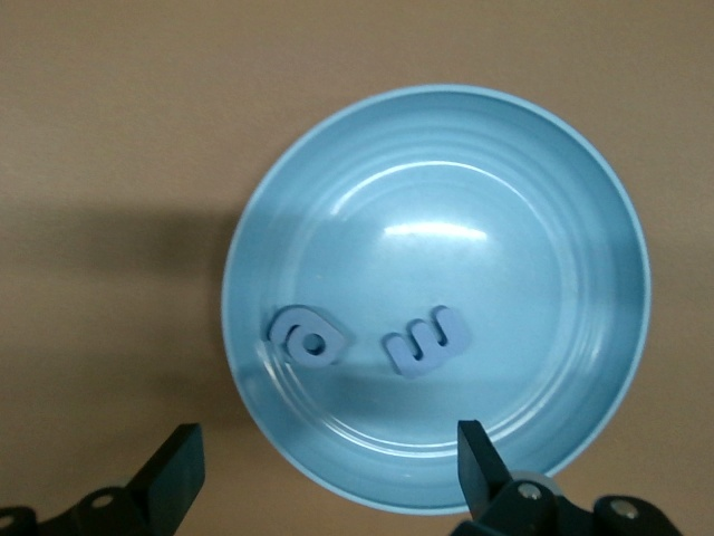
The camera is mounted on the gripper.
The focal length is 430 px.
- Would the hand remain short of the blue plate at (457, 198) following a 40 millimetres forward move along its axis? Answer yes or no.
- Yes
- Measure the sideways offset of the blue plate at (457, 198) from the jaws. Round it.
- That's 2 inches right.
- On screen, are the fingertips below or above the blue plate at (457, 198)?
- The fingertips appear below the blue plate at (457, 198) in the picture.
